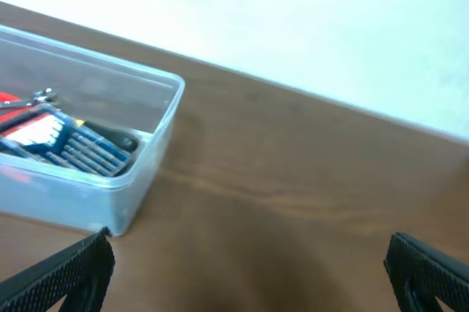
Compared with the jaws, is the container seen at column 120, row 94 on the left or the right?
Left.
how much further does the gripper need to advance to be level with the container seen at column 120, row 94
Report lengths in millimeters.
Approximately 290 millimeters.
